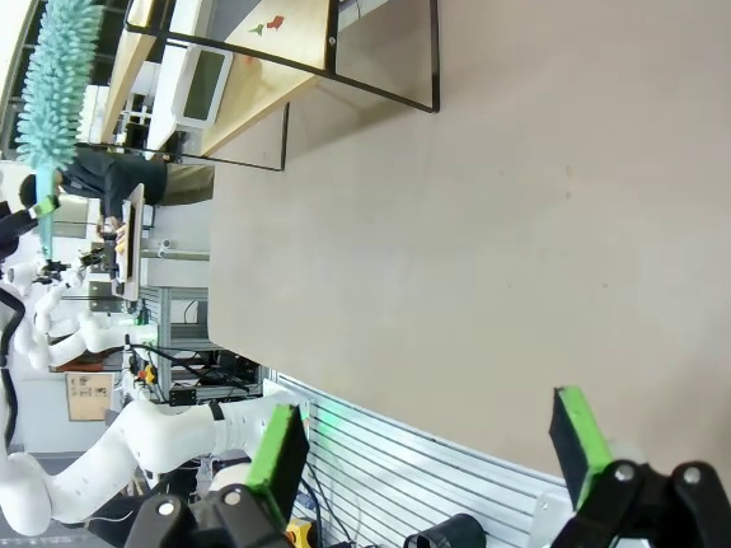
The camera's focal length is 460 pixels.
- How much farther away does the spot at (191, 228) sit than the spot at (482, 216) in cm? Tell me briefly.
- Estimated 269.8 cm.
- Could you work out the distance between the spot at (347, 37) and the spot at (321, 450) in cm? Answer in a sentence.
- The distance is about 80.6 cm.
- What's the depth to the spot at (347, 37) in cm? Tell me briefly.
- Around 70.2 cm.
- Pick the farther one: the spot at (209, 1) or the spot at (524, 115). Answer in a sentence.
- The spot at (209, 1) lies farther out.
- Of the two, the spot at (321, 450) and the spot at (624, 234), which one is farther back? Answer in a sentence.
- I think the spot at (321, 450).
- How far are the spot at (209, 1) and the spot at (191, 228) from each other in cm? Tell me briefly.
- About 163.5 cm, straight-line.
